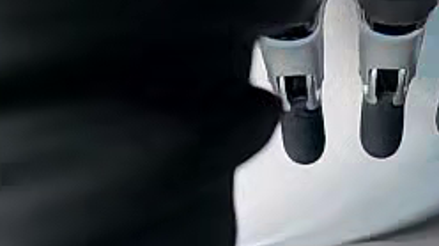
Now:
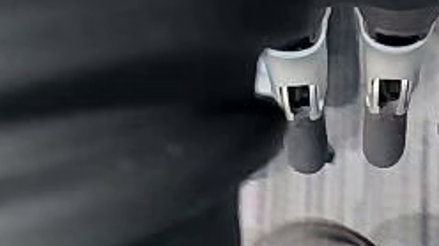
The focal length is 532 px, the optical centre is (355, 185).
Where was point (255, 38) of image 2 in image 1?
on the gripper
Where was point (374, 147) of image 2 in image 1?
moved
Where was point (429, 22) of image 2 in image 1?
on the gripper
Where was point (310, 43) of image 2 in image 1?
on the gripper
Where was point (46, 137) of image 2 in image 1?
on the gripper
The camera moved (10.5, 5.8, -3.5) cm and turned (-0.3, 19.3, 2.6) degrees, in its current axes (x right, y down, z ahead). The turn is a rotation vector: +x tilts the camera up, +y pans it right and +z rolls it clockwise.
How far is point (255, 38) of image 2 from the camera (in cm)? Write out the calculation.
Match in image 1: it moves with the camera, so can't triangulate
Estimated depth ≈ 6.2 cm
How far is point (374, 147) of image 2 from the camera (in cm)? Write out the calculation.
Match in image 1: it moved, so can't triangulate
Estimated depth ≈ 17.2 cm
